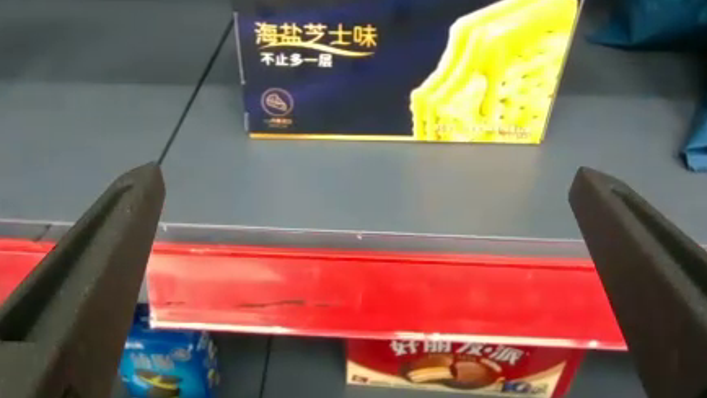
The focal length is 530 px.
In this image, the depth of pixel x=168, y=30 is roughly 15.6 inches.
Pixel x=235, y=258 lies at roughly 9.0 inches from the camera.
Between pixel x=108, y=12 and pixel x=618, y=299, the distance is 17.4 inches.
Pixel x=13, y=12 appears at a camera distance of 16.8 inches.
From the camera, pixel x=531, y=69 is more distant than pixel x=618, y=299 by 6.0 inches.
Pixel x=108, y=12 appears at a camera distance of 16.7 inches.
